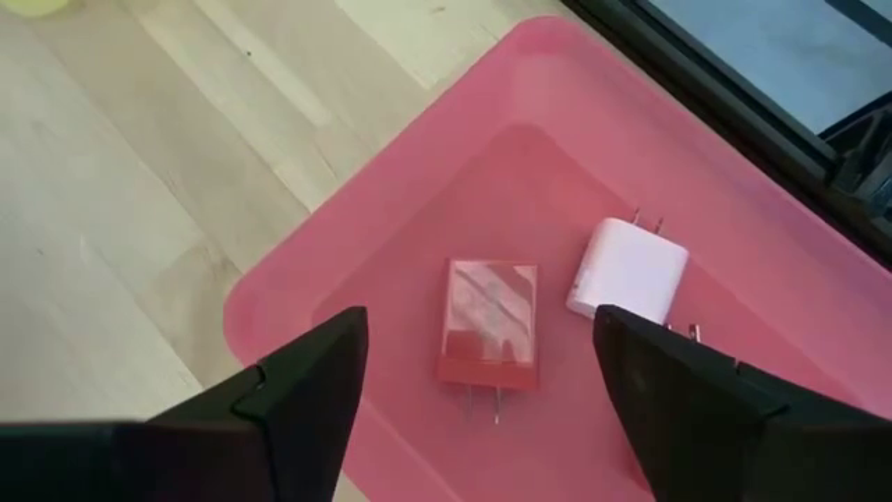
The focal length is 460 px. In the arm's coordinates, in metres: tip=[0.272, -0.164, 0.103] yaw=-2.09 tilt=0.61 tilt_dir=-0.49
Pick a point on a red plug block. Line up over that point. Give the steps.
Red plug block: pixel (488, 324)
Going straight down, the gripper lands at: (472, 346)
Error right in the picture: about 0.008 m
Error up in the picture: about 0.009 m
Picture right, in the arm's axes = (cos(yaw), sin(yaw)) = (cos(-2.09), sin(-2.09)) = (-0.496, -0.868)
Picture up, in the arm's axes = (-sin(yaw), cos(yaw)) = (0.868, -0.496)
Move = error right * picture right + error up * picture up = 0.008 * (-0.496, -0.868) + 0.009 * (0.868, -0.496) = (0.004, -0.011) m
Target = tip + move = (0.272, -0.164) + (0.004, -0.011) = (0.276, -0.175) m
Length of the move = sqrt(0.004^2 + (-0.011)^2) = 0.012 m
Lined up already (within 0.02 m)? 0.012 < 0.02, so yes
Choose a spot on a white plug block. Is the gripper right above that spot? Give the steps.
White plug block: pixel (627, 269)
Going straight down, the gripper lands at: (472, 346)
Error right in the picture: about 0.071 m
Error up in the picture: about 0.033 m
Picture right, in the arm's axes = (cos(yaw), sin(yaw)) = (cos(-2.09), sin(-2.09)) = (-0.496, -0.868)
Picture up, in the arm's axes = (-sin(yaw), cos(yaw)) = (0.868, -0.496)
Move = error right * picture right + error up * picture up = 0.071 * (-0.496, -0.868) + 0.033 * (0.868, -0.496) = (-0.007, -0.078) m
Target = tip + move = (0.272, -0.164) + (-0.007, -0.078) = (0.265, -0.242) m
Length of the move = sqrt((-0.007)^2 + (-0.078)^2) = 0.078 m
Lined up (within 0.02 m)? 0.078 >= 0.02, so no
